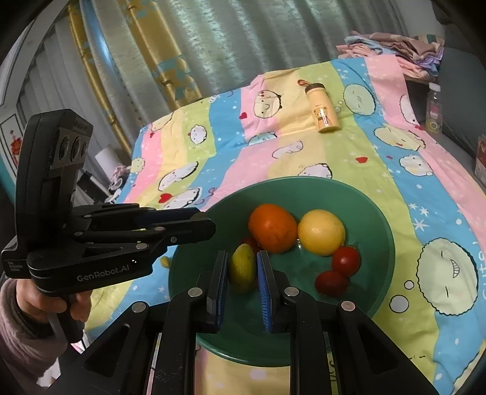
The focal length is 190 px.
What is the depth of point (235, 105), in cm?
57.0
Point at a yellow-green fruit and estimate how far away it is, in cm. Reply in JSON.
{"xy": [242, 269], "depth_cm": 11.0}
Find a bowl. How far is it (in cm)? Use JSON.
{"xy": [377, 225], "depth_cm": 13.4}
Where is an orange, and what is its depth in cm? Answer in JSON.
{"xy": [272, 228], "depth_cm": 20.4}
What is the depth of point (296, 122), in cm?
52.3
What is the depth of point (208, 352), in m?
0.15
